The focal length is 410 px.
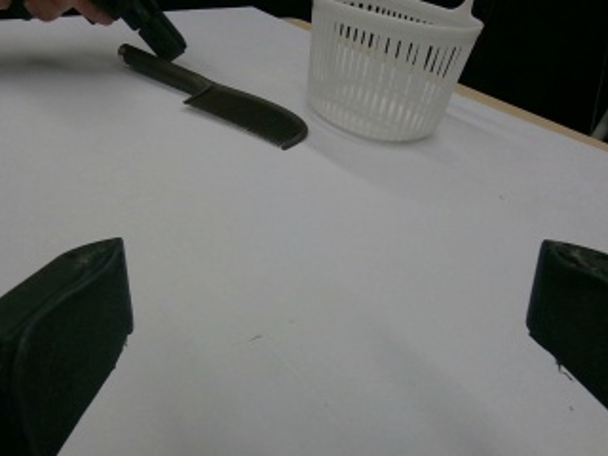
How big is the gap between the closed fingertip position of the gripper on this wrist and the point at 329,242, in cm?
12.8

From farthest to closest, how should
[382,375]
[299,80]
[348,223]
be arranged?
[299,80] > [348,223] > [382,375]

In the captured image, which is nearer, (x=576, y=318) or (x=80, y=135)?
(x=576, y=318)

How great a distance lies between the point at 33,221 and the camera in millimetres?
224

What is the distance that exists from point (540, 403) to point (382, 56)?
0.243 meters

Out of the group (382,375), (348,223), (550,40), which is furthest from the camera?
(550,40)

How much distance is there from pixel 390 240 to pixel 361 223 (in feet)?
0.069

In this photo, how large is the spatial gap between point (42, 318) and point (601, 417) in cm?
20.9

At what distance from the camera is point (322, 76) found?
1.147 ft

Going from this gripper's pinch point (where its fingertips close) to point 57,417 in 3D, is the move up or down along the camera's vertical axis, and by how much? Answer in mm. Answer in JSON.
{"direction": "down", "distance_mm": 22}

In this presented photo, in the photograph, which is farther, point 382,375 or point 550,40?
point 550,40

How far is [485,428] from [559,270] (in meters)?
0.111

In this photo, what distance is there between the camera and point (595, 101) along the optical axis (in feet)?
5.160

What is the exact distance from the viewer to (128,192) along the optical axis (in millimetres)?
253

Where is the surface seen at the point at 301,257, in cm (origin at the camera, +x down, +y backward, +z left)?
(1.6, -22.8, 0.2)

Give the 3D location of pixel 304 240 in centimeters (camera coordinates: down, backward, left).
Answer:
(0.7, -23.9, -0.1)

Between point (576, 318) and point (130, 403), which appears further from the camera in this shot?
point (130, 403)

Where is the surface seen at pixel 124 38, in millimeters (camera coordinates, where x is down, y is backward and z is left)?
(-227, -488, 216)

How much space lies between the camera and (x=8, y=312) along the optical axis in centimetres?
5.7

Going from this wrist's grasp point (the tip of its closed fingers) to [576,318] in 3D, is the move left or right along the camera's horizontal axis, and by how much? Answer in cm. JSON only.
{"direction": "right", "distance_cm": 4.5}

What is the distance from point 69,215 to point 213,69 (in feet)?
0.880

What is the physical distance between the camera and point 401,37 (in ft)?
0.967

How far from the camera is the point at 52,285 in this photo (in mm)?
64

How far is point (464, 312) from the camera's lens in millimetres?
210

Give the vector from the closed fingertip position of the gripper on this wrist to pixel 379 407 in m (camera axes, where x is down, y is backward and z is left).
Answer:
(0.065, -0.052, -0.024)

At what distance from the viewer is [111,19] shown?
0.365 meters

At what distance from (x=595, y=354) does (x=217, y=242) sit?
7.24 inches
